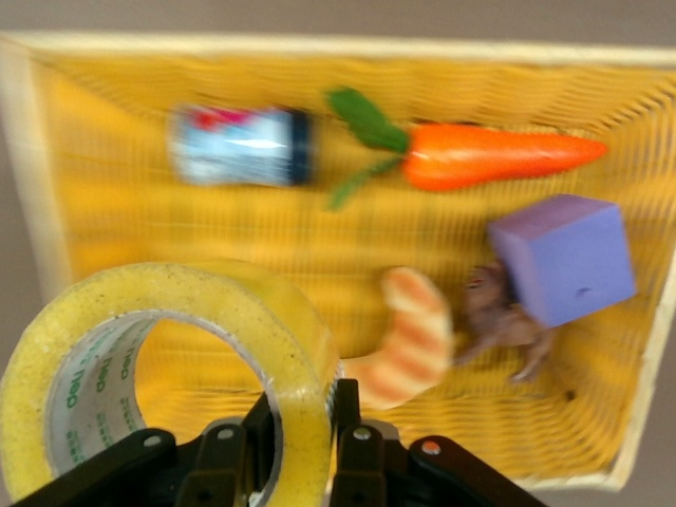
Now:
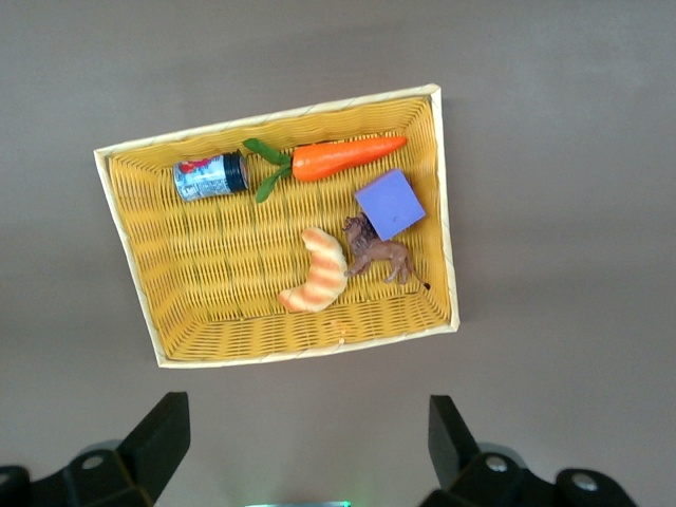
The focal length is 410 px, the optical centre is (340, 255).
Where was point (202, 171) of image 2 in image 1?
[237, 134]
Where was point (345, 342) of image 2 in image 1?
hidden
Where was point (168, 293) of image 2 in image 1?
hidden
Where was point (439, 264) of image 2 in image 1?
[618, 373]
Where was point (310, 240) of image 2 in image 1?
[403, 293]
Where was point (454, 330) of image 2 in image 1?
[617, 486]
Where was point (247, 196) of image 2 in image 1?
[302, 195]
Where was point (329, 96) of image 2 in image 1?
[489, 44]
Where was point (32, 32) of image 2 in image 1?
out of view
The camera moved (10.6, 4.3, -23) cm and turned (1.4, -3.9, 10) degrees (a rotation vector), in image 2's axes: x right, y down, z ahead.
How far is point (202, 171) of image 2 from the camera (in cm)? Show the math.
In image 1: (237, 134)
Lens distortion: small
Corrected for the turn = (237, 134) rotated by (-1.4, 3.9, -10) degrees = (249, 163)
Disparity in x = 249 - 202 = 47 px
Pixels from centre = 249 - 340 = -91 px
Depth = (focal length * move right - pixels from centre * move ahead) / disparity = (410 * 10.6 - (-91) * (-23)) / 47 = (4346 - 2093) / 47 = 2253 / 47 = 47.9 cm
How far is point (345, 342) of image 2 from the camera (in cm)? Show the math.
In image 1: hidden, so can't triangulate
Depth by eye: about 51.7 cm
